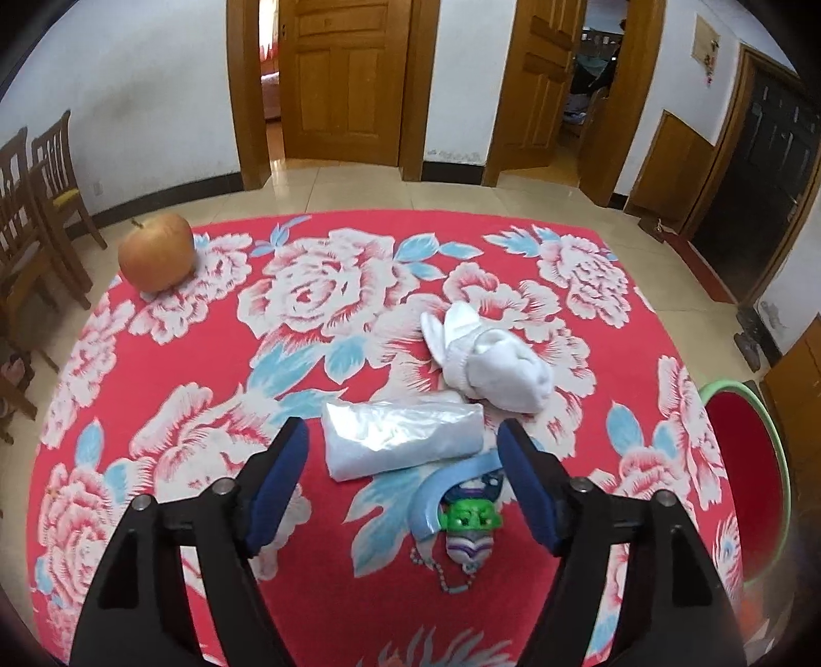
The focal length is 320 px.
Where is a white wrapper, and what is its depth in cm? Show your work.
Pixel: (369, 438)
Edges: (325, 442), (483, 422)
Size in pixels = √((483 - 325)² + (442 - 422)²) = 159 px
Actual size ≈ 6.9 cm
Depth = focal length · actual size / size in pixels = 320 · 6.9 / 159 = 13.9 cm
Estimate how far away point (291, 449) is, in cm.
9.7
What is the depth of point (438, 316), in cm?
20.9
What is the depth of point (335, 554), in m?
0.116
